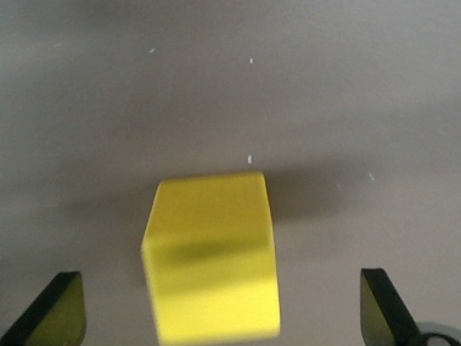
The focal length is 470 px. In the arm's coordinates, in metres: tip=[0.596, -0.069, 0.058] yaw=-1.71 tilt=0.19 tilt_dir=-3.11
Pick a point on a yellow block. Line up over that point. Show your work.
Yellow block: at (208, 245)
Going straight down, the gripper lands at: (223, 245)
Offset right in the image ≈ -0.006 m
Offset up in the image ≈ 0.000 m
Image right, in the arm's axes = (cos(yaw), sin(yaw)) = (cos(-1.71), sin(-1.71)) = (-0.139, -0.990)
Image up, in the arm's axes = (-sin(yaw), cos(yaw)) = (0.990, -0.139)
Move = offset right × image right + offset up × image up = -0.006 × (-0.139, -0.990) + 0.000 × (0.990, -0.139) = (0.001, 0.006) m
New position = tip + move = (0.596, -0.069) + (0.001, 0.006) = (0.597, -0.063) m
Length of the move = √(0.001² + 0.006²) = 0.006 m
Lined up before moving (within 0.02 m)? 0.006 < 0.02, so yes
